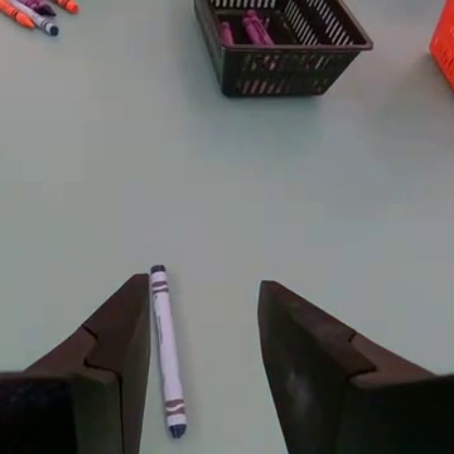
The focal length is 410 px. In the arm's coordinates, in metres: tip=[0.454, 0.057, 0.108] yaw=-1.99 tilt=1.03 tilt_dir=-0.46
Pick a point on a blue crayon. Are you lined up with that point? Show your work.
Blue crayon: at (165, 347)
Where the gripper would land if lowered straight down: (179, 394)
Gap right in the picture ~ -0.006 m
Gap up in the picture ~ 0.021 m
Picture right, in the arm's axes = (cos(yaw), sin(yaw)) = (cos(-1.99), sin(-1.99)) = (-0.407, -0.913)
Picture up, in the arm's axes = (-sin(yaw), cos(yaw)) = (0.913, -0.407)
Move = gap right * picture right + gap up * picture up = -0.006 * (-0.407, -0.913) + 0.021 * (0.913, -0.407) = (0.022, -0.003) m
Goal = tip + move = (0.454, 0.057) + (0.022, -0.003) = (0.476, 0.054) m
Distance to move = sqrt(0.022**2 + (-0.003)**2) = 0.022 m
Lined up (within 0.02 m)? 0.022 >= 0.02, so no
